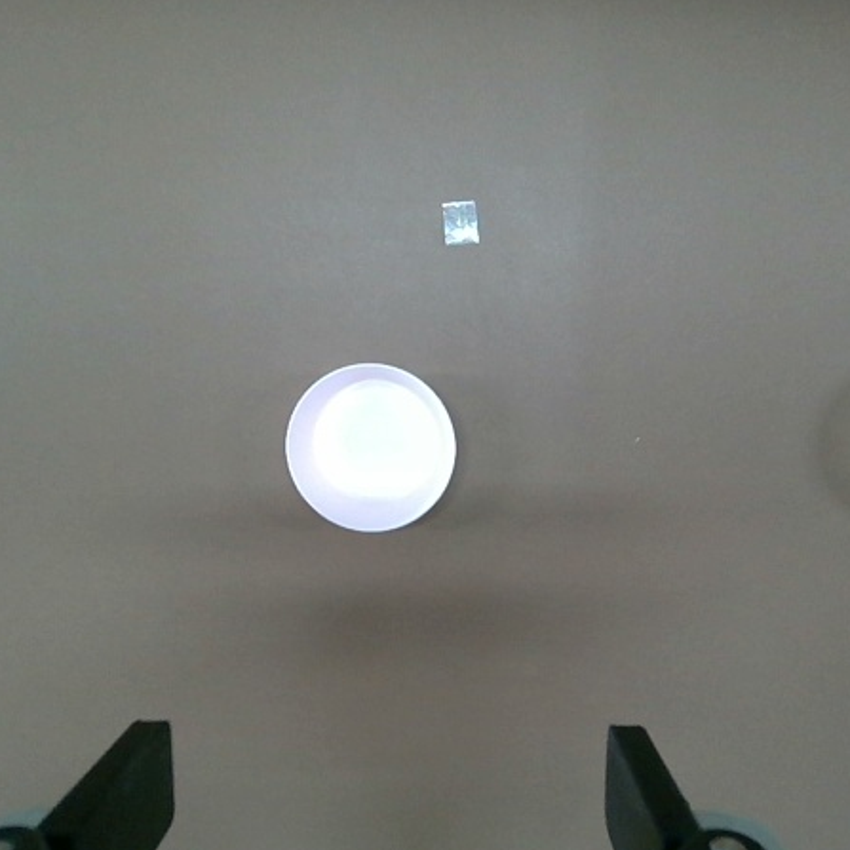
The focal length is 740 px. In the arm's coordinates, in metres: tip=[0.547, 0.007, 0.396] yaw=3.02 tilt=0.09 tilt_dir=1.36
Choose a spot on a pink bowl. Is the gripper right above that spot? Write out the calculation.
Pink bowl: at (373, 447)
Going straight down, the gripper lands at: (429, 449)
Gap right in the image ≈ -0.043 m
Gap up in the image ≈ 0.002 m
Image right, in the arm's axes = (cos(yaw), sin(yaw)) = (cos(3.02), sin(3.02)) = (-0.993, 0.121)
Image up, in the arm's axes = (-sin(yaw), cos(yaw)) = (-0.121, -0.993)
Move = gap right · image right + gap up · image up = -0.043 · (-0.993, 0.121) + 0.002 · (-0.121, -0.993) = (0.042, -0.007) m
Target = tip + move = (0.547, 0.007) + (0.042, -0.007) = (0.589, 0.000) m
Length of the move = √(0.042² + (-0.007)²) = 0.043 m
Lined up (within 0.02 m)? 0.043 ≥ 0.02, so no
